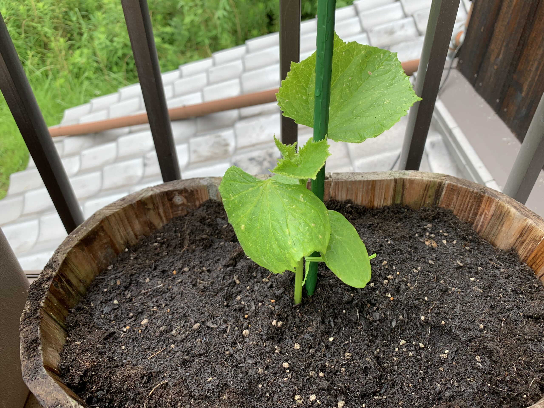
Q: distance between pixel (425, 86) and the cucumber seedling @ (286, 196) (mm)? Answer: 254 mm
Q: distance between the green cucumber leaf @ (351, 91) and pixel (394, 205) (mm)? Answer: 198 mm
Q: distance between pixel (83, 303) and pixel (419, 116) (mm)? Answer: 414 mm
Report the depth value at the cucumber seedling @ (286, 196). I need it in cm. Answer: I'd say 40.1 cm.
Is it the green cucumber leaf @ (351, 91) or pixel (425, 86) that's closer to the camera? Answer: The closer one is the green cucumber leaf @ (351, 91).
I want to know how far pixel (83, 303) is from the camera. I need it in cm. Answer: Estimated at 51.2 cm.
